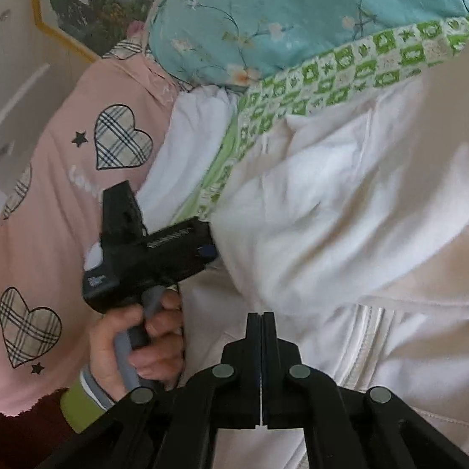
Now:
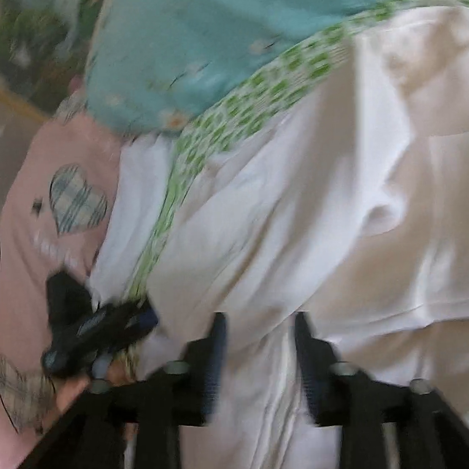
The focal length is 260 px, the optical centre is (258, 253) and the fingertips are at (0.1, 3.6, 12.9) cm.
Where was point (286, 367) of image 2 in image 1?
[363, 339]
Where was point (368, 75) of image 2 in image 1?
out of view
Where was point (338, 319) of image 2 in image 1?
[436, 297]
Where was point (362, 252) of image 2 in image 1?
[460, 238]
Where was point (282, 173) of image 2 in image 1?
[379, 145]
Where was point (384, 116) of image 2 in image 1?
out of view
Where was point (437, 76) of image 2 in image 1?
out of view
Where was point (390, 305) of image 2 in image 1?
out of view
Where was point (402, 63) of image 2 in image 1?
out of view
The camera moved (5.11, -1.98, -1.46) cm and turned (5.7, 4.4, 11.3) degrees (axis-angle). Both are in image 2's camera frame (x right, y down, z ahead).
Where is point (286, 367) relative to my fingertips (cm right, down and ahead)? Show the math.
Match in image 1: (363, 339)
Lens distortion: too large to triangulate
Depth ≈ 16.6 cm
Right of the camera ≈ 1.9 cm
Down from the camera ≈ 7.8 cm
From the fingertips = (right, down, depth) - fingertips = (1.9, 7.8, 16.6) - (0.1, 3.6, 12.9) = (1.8, 4.2, 3.7) cm
Between the fingers? no
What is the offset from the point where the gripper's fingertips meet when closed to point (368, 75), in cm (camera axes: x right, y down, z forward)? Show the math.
Match in image 1: out of view, so can't triangulate
Depth ≈ 13.8 cm
Right of the camera ≈ 7.7 cm
Down from the camera ≈ -12.4 cm
From the fingertips = (right, down, depth) - fingertips = (7.7, -12.4, 13.8) - (0.1, 3.6, 12.9) = (7.6, -16.0, 0.9) cm
Between the fingers? no
